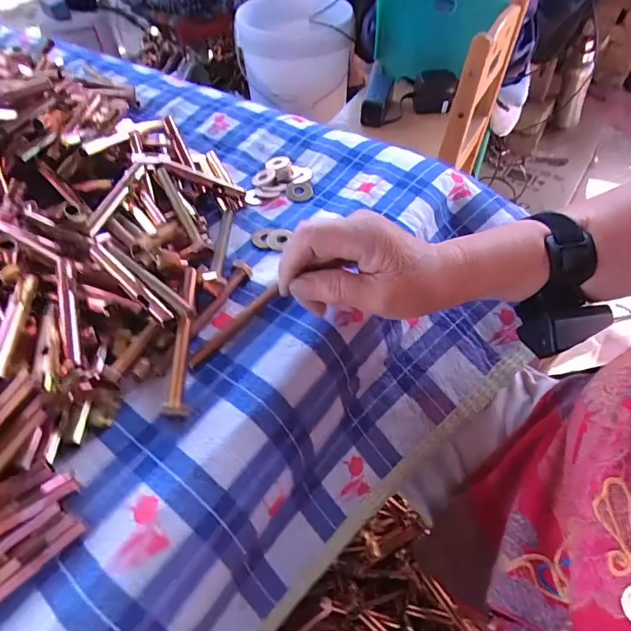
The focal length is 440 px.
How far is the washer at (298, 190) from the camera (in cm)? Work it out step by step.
Edges: (285, 192), (313, 192)
Real size ≈ 2.6 cm
Apparent size = 313 - 285 = 28 px
Depth = focal length · real size / apparent size = 440 · 2.6 / 28 = 40.9 cm
